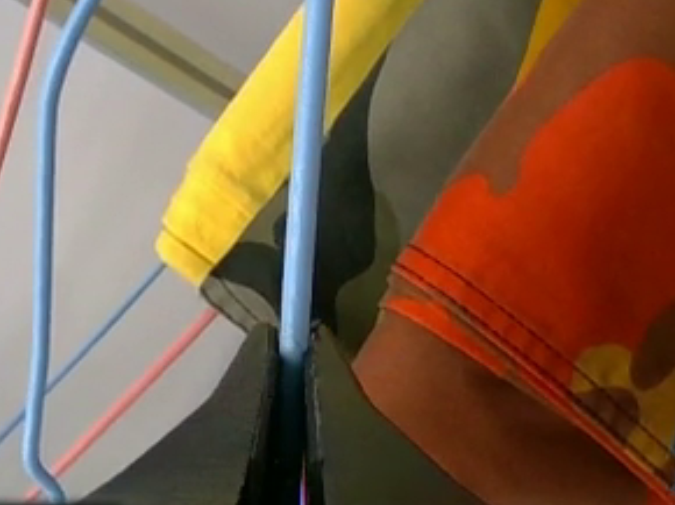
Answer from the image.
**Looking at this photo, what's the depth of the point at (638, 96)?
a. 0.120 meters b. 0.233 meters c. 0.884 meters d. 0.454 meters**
b.

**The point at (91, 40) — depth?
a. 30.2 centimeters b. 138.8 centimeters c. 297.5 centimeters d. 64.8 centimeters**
d.

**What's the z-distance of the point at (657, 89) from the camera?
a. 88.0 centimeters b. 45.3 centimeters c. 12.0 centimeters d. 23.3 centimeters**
d.

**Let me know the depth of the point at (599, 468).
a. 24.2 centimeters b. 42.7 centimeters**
a.

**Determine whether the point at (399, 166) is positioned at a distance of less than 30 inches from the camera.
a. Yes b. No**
a.

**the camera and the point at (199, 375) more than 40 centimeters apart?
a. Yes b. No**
a.

